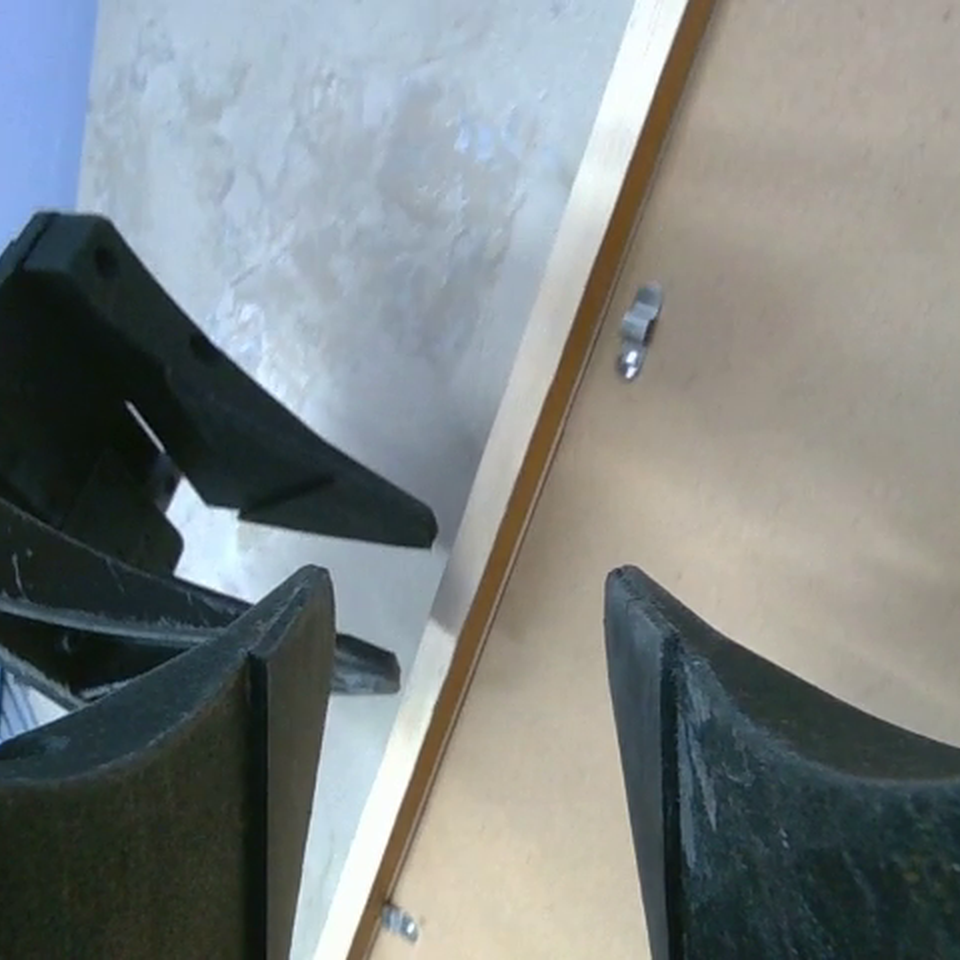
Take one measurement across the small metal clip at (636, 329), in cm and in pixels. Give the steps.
Actual size ~ 2.3 cm
Endpoints: (622, 375), (652, 284)
Size in pixels = sqrt((652 - 622)**2 + (375 - 284)**2) = 96 px
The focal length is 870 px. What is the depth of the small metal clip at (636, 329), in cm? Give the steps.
Distance from the camera = focal length * actual size / size in pixels = 870 * 2.3 / 96 = 20.8 cm
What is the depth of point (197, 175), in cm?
40.3
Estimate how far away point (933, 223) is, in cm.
16.3
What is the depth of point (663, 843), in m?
0.102
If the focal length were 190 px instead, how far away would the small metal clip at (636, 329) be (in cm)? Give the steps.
Distance from the camera = focal length * actual size / size in pixels = 190 * 2.3 / 96 = 4.6 cm
